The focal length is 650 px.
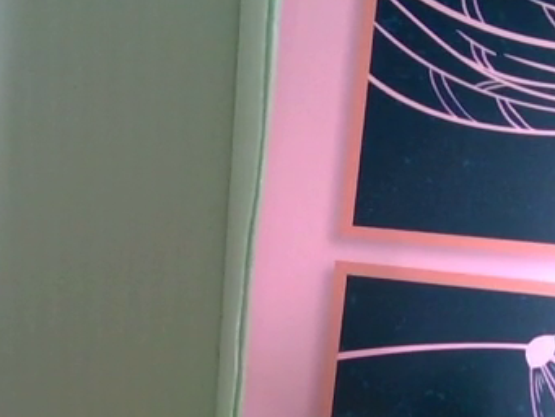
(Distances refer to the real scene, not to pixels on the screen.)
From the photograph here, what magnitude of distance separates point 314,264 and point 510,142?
0.192m

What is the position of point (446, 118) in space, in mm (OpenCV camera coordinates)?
(143, -76, 581)

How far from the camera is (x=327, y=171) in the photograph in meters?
0.584

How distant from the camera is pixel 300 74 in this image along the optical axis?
594 mm

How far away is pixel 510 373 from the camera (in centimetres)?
55.4

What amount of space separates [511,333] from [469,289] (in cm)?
5.0

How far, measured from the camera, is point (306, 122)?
23.21 inches

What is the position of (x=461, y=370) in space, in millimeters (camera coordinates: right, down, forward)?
(156, 139, 557)

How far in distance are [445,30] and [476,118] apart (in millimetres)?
81

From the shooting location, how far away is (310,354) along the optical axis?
0.570m

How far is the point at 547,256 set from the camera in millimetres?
561

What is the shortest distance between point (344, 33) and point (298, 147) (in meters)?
0.107

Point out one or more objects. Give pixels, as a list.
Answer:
- pale green paper box [7, 209]

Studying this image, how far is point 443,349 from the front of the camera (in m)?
0.561

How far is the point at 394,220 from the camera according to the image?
0.576m
